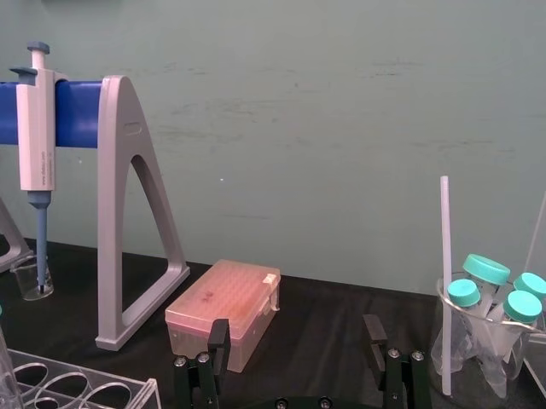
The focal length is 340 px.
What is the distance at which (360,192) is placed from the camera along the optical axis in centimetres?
70.7

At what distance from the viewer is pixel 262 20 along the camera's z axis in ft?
2.127

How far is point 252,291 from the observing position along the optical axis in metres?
0.367

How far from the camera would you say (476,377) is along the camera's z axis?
0.289 m

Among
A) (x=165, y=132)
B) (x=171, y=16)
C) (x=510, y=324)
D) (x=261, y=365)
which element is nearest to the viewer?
(x=510, y=324)

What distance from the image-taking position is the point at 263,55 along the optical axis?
669 millimetres

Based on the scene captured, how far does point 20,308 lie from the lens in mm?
425

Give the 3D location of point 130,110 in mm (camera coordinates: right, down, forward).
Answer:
(-151, -103, 345)

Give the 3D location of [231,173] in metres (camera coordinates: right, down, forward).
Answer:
(-0.102, -0.084, 0.772)

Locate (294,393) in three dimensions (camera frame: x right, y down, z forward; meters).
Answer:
(0.017, 0.168, 0.305)

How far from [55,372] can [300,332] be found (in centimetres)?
23.5

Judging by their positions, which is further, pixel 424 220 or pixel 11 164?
pixel 11 164

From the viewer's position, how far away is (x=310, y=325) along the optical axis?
0.390 metres

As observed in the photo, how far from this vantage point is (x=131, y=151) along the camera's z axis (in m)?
0.353

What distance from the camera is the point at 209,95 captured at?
28.51 inches

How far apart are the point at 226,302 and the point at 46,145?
0.240 meters

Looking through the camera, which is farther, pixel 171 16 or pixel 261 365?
pixel 171 16

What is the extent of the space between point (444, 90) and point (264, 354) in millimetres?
551

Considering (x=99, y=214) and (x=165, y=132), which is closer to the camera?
(x=99, y=214)

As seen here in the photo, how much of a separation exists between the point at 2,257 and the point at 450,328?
624 millimetres

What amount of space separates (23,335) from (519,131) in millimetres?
807

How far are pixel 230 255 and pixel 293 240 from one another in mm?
173

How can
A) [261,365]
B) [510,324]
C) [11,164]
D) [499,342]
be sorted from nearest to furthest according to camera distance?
[510,324] < [499,342] < [261,365] < [11,164]
